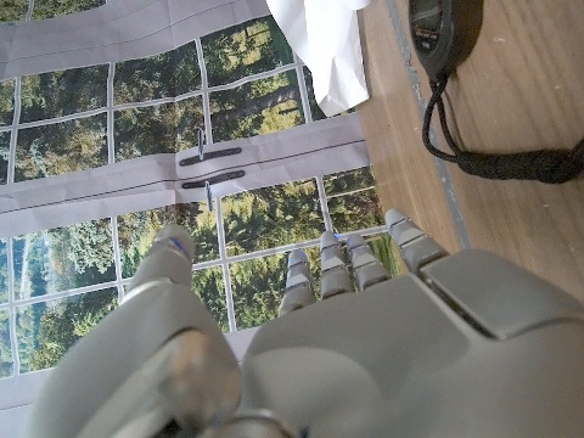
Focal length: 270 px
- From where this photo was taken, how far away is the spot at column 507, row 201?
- Depth: 164 millimeters.
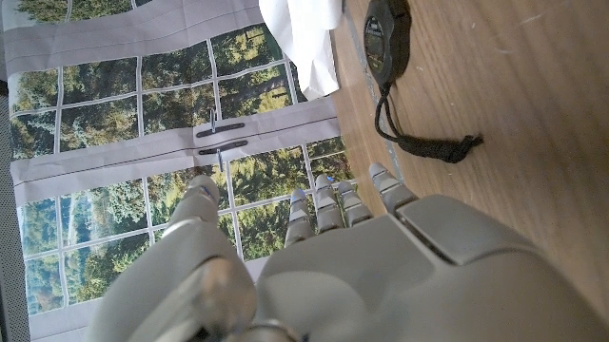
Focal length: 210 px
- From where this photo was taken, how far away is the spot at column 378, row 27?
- Depth: 183 millimeters.
